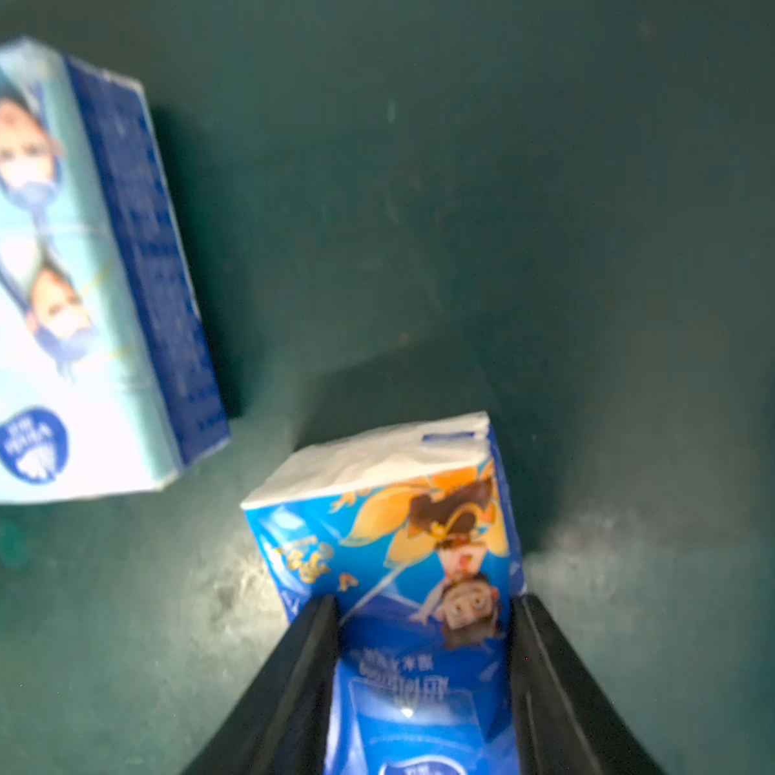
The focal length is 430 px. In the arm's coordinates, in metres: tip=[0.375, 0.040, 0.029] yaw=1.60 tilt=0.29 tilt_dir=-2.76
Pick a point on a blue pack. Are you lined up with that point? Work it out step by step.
Blue pack: pixel (383, 530)
Where the gripper would land: (404, 631)
Offset right in the picture ~ -0.003 m
Offset up in the picture ~ 0.028 m
Picture right, in the arm's axes = (cos(yaw), sin(yaw)) = (cos(1.60), sin(1.60)) = (-0.029, 1.000)
Picture up, in the arm's axes = (-sin(yaw), cos(yaw)) = (-1.000, -0.029)
Move = offset right * picture right + offset up * picture up = -0.003 * (-0.029, 1.000) + 0.028 * (-1.000, -0.029) = (-0.028, -0.004) m
New position = tip + move = (0.375, 0.040) + (-0.028, -0.004) = (0.347, 0.036) m
Length of the move = sqrt((-0.028)**2 + (-0.004)**2) = 0.028 m
Lined up (within 0.02 m)? 0.028 >= 0.02, so no
